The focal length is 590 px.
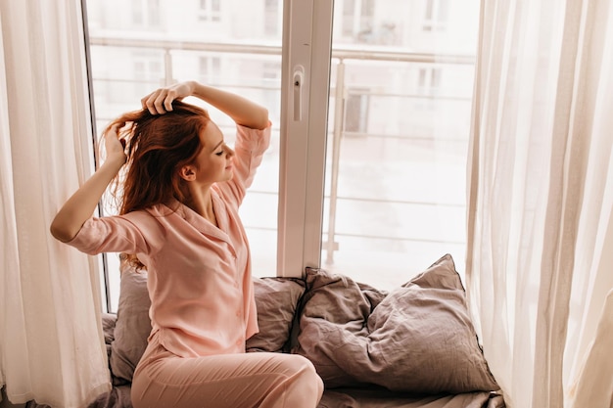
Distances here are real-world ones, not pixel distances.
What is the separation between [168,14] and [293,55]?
391 millimetres

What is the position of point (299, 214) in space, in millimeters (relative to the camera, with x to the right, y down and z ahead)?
(-23, 34, 1871)

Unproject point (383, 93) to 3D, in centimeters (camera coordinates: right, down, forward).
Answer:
(23, -34, 181)

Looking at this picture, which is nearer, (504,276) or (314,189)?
(504,276)

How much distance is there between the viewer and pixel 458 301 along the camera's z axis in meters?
1.77

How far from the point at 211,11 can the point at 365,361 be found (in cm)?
110

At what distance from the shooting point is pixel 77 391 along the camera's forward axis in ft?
5.32

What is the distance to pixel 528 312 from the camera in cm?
141

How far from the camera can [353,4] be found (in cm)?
171

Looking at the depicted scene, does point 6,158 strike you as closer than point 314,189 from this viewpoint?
Yes

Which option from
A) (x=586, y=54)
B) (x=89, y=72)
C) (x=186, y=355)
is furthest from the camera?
(x=89, y=72)

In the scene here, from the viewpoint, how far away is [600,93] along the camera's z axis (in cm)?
133

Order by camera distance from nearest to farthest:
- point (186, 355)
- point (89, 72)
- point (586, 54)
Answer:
point (586, 54)
point (186, 355)
point (89, 72)

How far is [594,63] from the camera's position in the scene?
1.24 meters

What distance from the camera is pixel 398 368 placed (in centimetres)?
162

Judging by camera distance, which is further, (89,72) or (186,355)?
(89,72)

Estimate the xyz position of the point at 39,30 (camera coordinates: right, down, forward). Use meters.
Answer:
(-0.64, -0.41, 1.42)

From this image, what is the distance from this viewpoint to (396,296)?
1823 mm

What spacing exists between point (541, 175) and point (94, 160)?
131cm

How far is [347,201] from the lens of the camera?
1.94 m

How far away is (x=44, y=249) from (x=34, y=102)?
380 mm

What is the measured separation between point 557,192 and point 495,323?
0.44 metres

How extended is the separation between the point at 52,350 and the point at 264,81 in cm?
97
